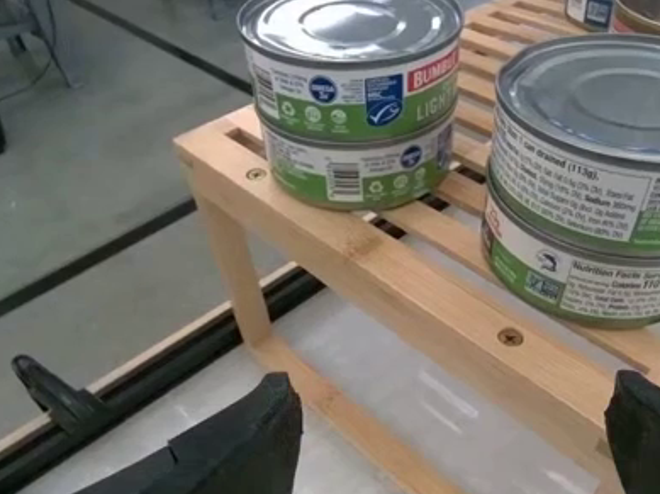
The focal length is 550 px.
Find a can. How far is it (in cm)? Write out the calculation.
Position in the image: (350, 55)
Opposite edges: (250, 69), (455, 69)
Apparent span = 455 - 250 = 205 px
Real span ≈ 7.5 cm
Depth = focal length × real span / apparent span = 550 × 7.5 / 205 = 20.1 cm
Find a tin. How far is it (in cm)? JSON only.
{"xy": [618, 292], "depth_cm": 17.1}
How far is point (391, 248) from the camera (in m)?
0.213
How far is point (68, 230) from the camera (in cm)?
172.4
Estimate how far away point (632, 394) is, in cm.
9.5
